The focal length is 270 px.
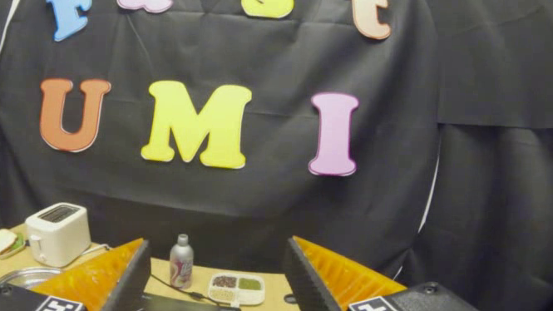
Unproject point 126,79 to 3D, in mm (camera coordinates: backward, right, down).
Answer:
(-808, -521, -309)

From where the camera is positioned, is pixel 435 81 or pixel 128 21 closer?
pixel 128 21

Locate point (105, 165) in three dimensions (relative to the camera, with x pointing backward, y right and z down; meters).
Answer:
(-0.802, -0.594, 0.050)

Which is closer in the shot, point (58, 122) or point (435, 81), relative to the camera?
point (58, 122)

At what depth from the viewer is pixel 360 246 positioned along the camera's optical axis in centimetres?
89.6

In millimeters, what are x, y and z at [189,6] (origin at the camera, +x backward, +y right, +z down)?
(-836, -301, -649)

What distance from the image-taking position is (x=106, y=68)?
79.0 cm

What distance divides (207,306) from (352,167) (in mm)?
644

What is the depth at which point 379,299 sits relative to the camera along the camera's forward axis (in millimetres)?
79

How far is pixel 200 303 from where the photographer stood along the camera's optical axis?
0.572 meters

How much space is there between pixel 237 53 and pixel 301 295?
2.968ft

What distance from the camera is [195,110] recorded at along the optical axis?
85.1 centimetres

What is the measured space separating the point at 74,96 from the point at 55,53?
0.268m

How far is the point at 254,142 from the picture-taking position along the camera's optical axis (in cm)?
87.1

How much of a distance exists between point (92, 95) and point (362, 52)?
3.353 ft

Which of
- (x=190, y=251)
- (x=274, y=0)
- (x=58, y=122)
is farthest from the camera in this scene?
(x=274, y=0)

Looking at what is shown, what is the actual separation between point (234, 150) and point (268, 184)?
0.165 m

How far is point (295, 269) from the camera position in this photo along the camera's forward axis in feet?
0.434

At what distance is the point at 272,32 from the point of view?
0.877 meters

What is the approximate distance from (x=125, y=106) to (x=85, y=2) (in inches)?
24.39

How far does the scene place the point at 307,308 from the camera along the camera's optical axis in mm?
105

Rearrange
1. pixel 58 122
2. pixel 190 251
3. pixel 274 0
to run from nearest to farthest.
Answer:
1. pixel 190 251
2. pixel 58 122
3. pixel 274 0
